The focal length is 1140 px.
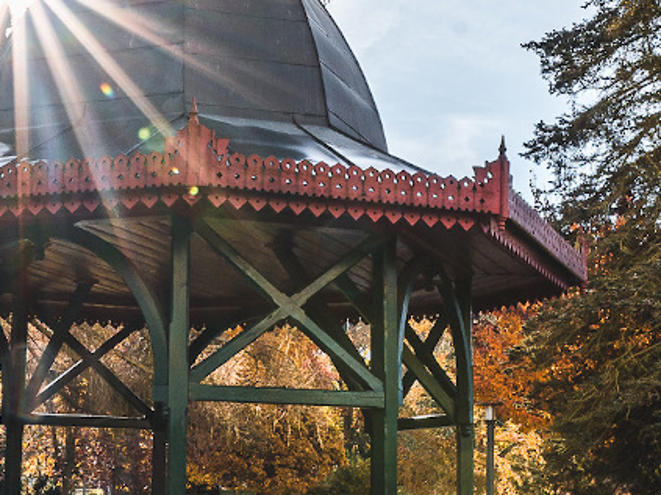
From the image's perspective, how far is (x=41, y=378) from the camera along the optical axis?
385 inches

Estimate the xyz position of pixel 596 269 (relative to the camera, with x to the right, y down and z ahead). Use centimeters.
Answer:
(450, 38, 2012)

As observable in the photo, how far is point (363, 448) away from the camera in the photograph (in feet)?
140

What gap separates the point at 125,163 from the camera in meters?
6.02

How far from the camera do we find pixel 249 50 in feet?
26.9

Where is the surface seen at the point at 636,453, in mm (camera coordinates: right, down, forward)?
(5065, 3448, 19674)

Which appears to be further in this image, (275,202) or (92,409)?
(92,409)

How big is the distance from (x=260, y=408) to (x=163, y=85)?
19941mm

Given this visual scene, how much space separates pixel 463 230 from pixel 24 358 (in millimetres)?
4875

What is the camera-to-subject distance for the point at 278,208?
242 inches

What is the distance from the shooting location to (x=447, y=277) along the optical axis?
8282 mm

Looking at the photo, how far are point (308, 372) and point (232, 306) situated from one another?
48.2 feet

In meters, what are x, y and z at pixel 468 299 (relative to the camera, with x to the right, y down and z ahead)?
(1.03, 0.39, 8.80)

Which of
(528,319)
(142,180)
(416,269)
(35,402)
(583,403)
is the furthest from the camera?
(528,319)

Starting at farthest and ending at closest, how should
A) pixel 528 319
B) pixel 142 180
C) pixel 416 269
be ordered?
1. pixel 528 319
2. pixel 416 269
3. pixel 142 180

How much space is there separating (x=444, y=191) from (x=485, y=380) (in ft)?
64.4

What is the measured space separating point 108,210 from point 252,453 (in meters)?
26.8

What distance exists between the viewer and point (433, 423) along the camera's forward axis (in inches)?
350

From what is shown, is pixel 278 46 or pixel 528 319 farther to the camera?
pixel 528 319

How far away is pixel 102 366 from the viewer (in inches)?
405

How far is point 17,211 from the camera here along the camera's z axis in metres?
6.17

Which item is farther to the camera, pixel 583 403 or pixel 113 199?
pixel 583 403

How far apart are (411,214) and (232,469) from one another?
2669 centimetres
